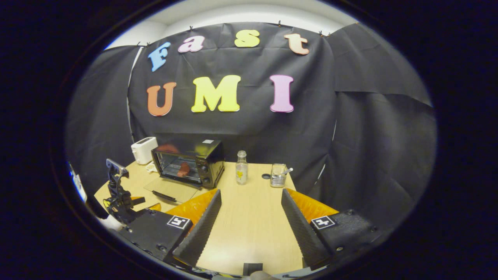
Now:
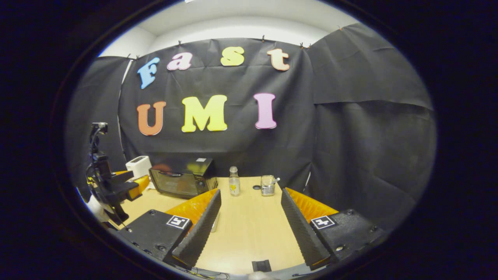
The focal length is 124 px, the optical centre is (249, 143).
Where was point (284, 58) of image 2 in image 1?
[302, 43]
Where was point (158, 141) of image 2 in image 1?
[166, 122]
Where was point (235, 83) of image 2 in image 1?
[250, 64]
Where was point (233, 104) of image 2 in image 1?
[247, 85]
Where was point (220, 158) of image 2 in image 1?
[229, 141]
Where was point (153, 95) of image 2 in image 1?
[163, 76]
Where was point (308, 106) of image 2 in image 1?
[328, 93]
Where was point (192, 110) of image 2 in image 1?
[203, 90]
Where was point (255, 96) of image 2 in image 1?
[271, 78]
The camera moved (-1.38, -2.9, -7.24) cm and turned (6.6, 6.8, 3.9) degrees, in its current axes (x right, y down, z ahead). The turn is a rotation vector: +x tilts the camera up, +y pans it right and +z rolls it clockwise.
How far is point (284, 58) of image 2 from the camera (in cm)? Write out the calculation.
In image 1: (302, 43)
Lens distortion: too large to triangulate
Depth ~ 81.3 cm
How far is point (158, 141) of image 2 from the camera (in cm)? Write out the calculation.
In image 1: (166, 122)
Lens distortion: too large to triangulate
Depth ~ 84.8 cm
